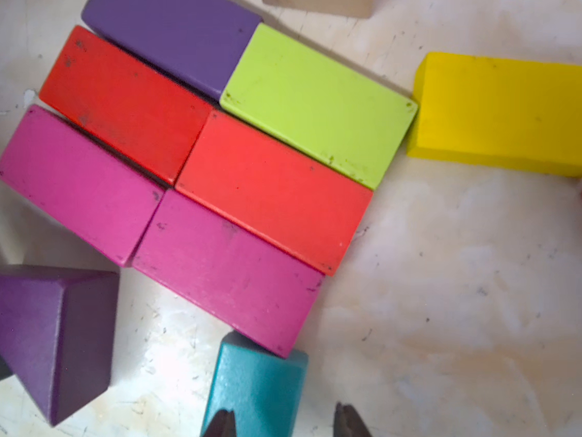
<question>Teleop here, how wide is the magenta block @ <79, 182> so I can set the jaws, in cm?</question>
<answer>2.9 centimeters.</answer>
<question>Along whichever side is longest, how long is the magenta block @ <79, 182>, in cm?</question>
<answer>6.0 centimeters.</answer>
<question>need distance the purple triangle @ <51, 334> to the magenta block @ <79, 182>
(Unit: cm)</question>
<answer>4.8 centimeters.</answer>
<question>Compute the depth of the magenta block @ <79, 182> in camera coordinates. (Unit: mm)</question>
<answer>123 millimeters.</answer>
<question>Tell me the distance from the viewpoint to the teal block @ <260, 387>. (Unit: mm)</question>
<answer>114 millimeters.</answer>
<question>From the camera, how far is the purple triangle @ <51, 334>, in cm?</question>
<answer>10.5 centimeters.</answer>
